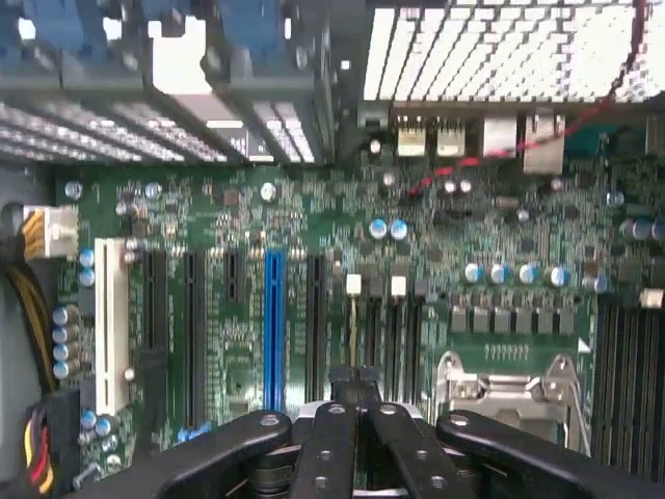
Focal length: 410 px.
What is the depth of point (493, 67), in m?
0.132
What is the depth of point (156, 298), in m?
0.206
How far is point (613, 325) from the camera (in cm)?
19.9
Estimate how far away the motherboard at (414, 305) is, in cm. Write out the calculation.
Actual span ≈ 28.0 cm
Opposite edges: (56, 323), (639, 295)
Span in the image = √((639 - 56)² + (323 - 295)²) = 584 px
Distance = focal length · actual span / span in the image = 410 · 28.0 / 584 = 19.7 cm
